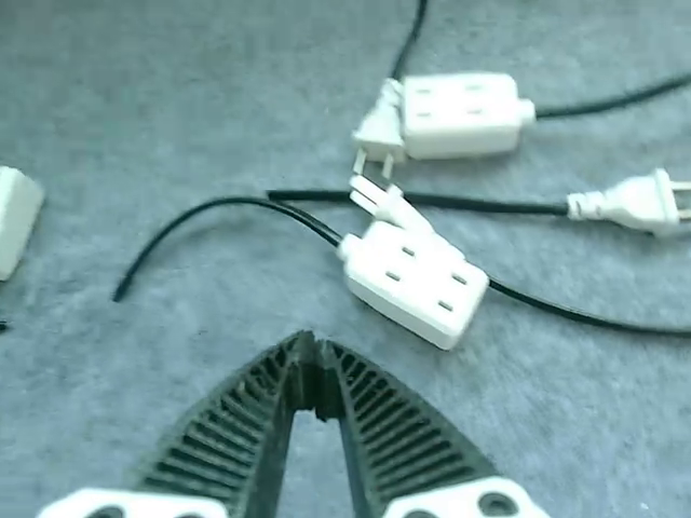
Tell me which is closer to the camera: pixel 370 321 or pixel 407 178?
pixel 370 321

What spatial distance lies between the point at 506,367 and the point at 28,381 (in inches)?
7.83

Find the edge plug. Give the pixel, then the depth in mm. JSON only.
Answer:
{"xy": [632, 201], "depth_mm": 197}

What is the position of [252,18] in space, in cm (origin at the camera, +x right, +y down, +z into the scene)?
(-5.9, -13.4, 27.2)

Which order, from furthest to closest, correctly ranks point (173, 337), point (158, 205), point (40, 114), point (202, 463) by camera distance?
1. point (40, 114)
2. point (158, 205)
3. point (173, 337)
4. point (202, 463)

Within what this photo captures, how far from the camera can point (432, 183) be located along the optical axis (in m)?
0.222

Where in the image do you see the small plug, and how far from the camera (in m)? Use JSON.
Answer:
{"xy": [378, 199], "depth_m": 0.202}

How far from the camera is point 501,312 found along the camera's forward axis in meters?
0.198

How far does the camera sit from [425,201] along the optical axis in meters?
0.216

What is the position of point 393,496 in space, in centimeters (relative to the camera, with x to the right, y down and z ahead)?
(0.6, 3.9, 7.9)

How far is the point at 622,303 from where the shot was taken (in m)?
0.195

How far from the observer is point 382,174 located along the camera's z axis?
0.225m

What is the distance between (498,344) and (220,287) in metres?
0.119

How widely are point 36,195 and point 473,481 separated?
9.50 inches

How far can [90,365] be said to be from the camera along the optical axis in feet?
0.679

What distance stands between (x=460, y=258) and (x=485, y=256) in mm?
20

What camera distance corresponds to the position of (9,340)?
0.215 metres

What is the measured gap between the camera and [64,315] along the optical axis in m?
0.216

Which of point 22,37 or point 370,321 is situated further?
point 22,37
